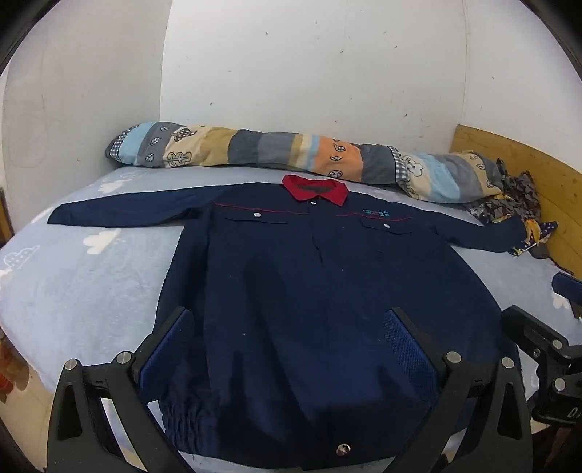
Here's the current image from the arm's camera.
1. Which is closer: the surface at [249, 71], the surface at [135, 358]? Answer in JSON.
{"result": "surface at [135, 358]"}
2. What's the camera depth reading for the surface at [247, 56] in millimetres? Answer in JSON.
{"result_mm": 929}
3. quick check: the surface at [445, 137] or the surface at [407, 163] closer to cam? Answer in JSON.
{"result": "surface at [407, 163]"}
4. What is the depth value of the surface at [147, 77] in millimetres? Answer in JSON.
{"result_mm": 820}
